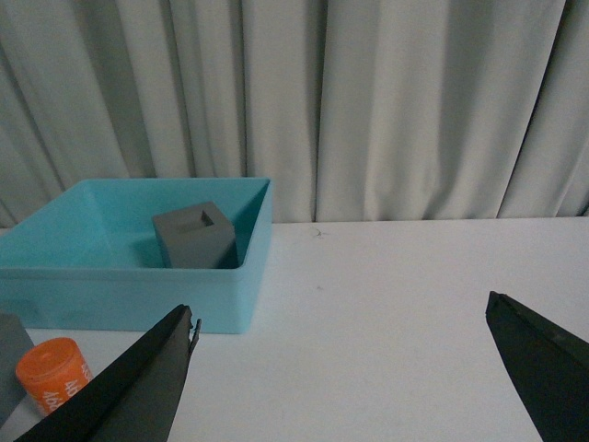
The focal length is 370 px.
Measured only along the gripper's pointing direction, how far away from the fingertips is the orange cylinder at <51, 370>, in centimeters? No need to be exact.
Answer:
Roughly 13 cm ahead of the tips.
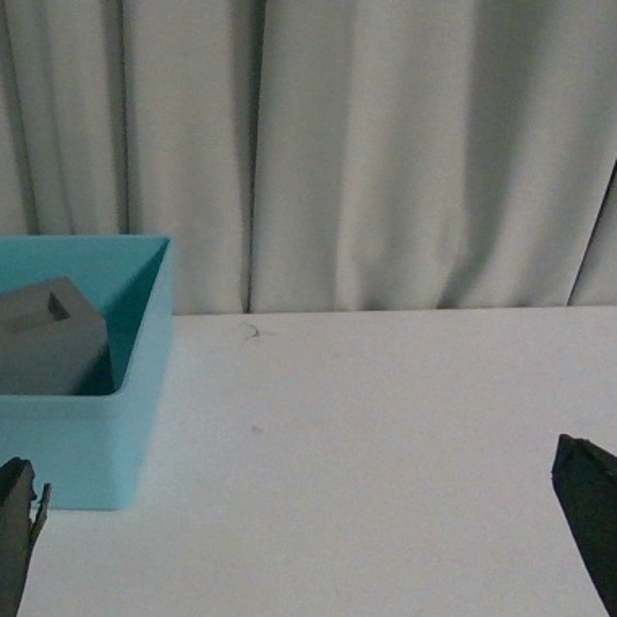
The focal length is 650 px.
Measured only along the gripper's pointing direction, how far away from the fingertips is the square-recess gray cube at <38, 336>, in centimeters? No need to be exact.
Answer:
Roughly 33 cm ahead of the tips.
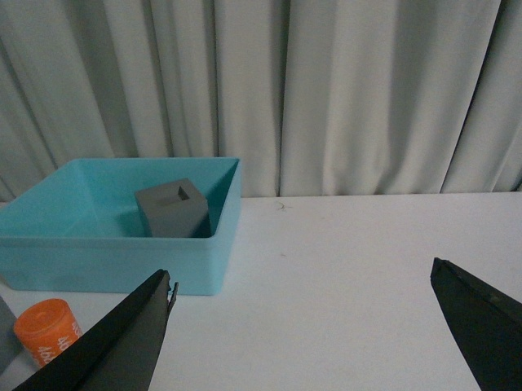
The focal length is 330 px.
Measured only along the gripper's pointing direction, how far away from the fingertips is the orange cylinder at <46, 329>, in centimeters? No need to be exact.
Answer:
Roughly 12 cm ahead of the tips.
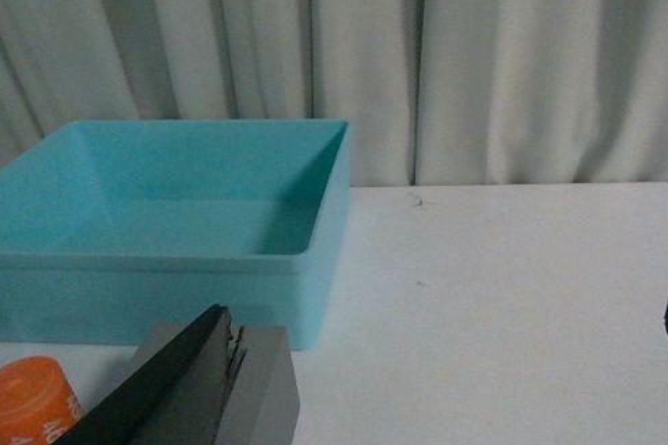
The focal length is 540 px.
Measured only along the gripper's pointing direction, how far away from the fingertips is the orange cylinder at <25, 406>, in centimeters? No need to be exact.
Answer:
Roughly 12 cm ahead of the tips.
